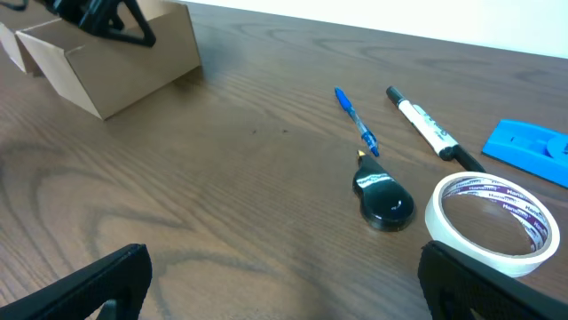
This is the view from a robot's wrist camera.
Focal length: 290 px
viewer distance to the blue pen: 333 millimeters.
viewer distance to the box at 103,72: 369 millimeters.
viewer distance to the tape roll: 264 millimeters.
